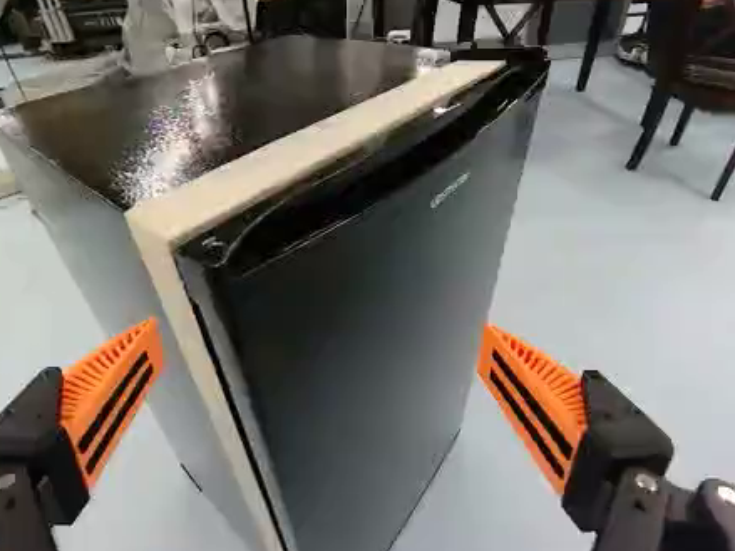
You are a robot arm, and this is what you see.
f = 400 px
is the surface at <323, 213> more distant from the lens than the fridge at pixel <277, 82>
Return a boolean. False
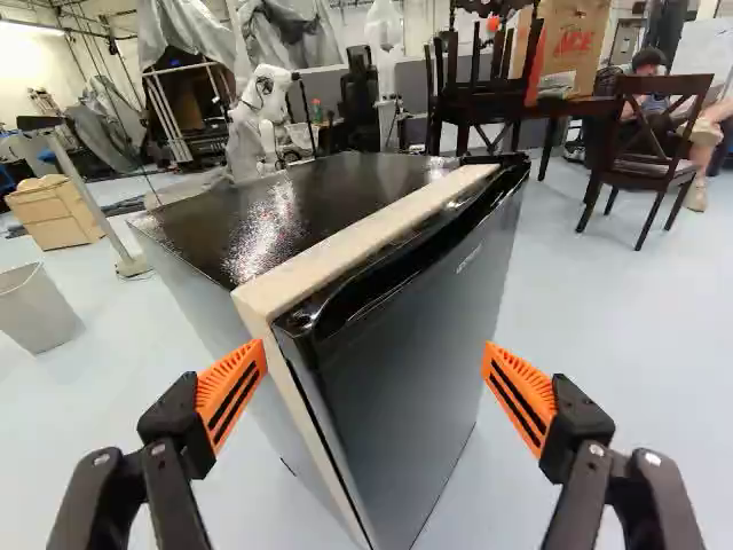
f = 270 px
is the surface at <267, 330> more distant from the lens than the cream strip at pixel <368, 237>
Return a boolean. False
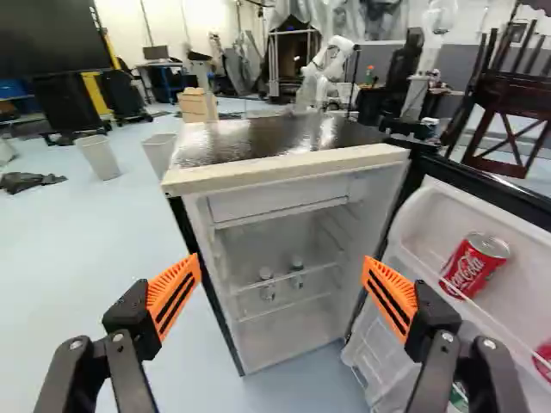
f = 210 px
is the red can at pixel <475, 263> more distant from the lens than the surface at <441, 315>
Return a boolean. True
